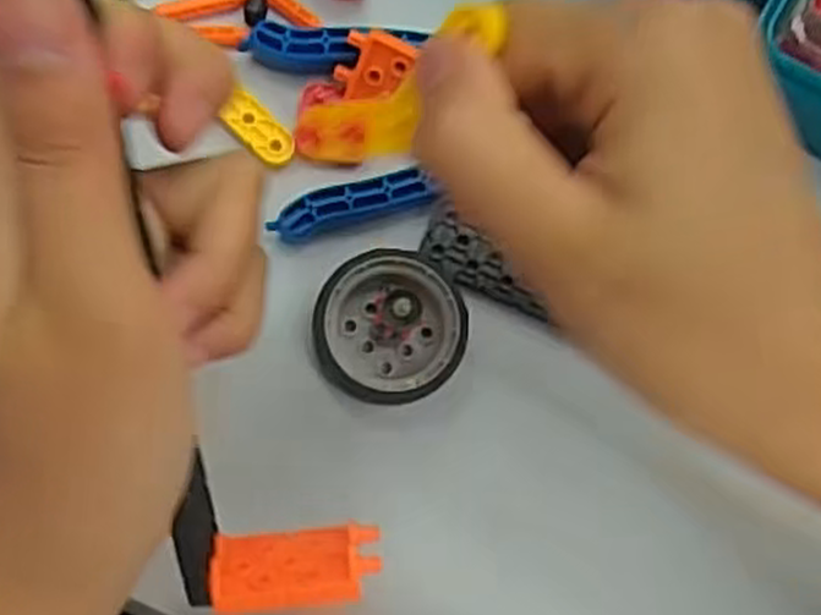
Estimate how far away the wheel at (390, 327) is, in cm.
31.5
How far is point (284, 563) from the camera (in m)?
0.250
